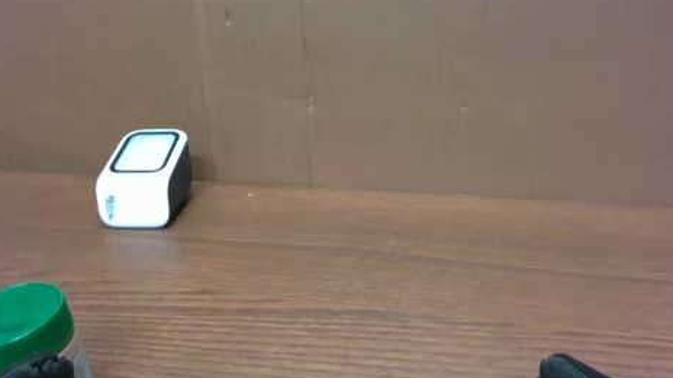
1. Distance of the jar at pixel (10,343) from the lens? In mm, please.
252 millimeters
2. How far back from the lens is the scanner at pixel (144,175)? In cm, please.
54.3 centimeters
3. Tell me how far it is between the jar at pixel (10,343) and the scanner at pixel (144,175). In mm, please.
312 millimeters
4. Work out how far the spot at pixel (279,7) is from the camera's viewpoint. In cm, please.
57.6 centimeters
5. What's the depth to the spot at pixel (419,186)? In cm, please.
63.0 centimeters
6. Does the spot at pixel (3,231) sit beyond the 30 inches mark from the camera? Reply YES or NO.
NO
